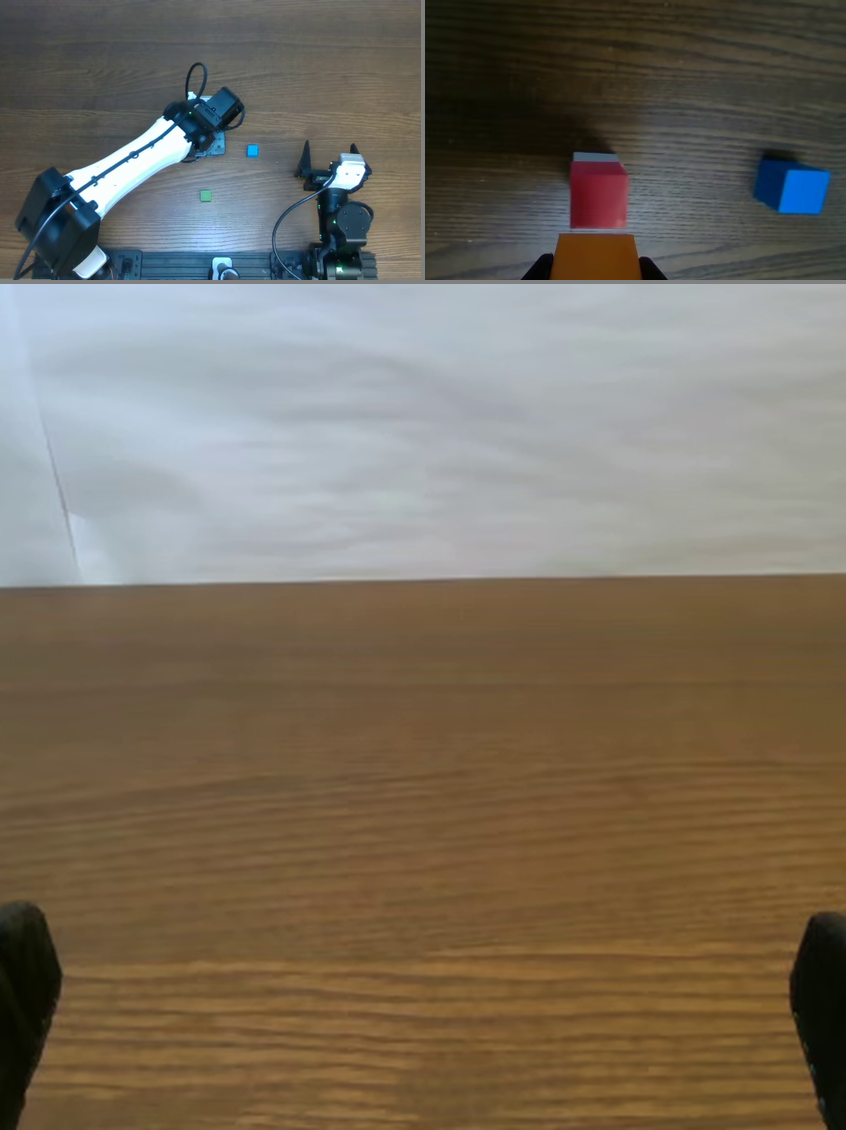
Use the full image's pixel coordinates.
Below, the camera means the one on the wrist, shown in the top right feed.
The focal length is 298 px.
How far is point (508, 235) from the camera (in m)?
0.190
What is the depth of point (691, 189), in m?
0.191
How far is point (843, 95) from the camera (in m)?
0.183
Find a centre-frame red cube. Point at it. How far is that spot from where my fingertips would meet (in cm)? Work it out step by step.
Where the fingertips would meet: pixel (592, 275), depth ≈ 9.6 cm
Centre-frame red cube: pixel (599, 194), depth ≈ 12.7 cm
Forward = object depth − fingertip depth = 12.7 − 9.6 = 3.1 cm
Right of the fingertips ≈ 0.3 cm
Down from the fingertips ≈ -2.3 cm
Total distance = √(forward² + right² + down²) = √(3.1² + 0.3² + (-2.3)²) = 3.9 cm
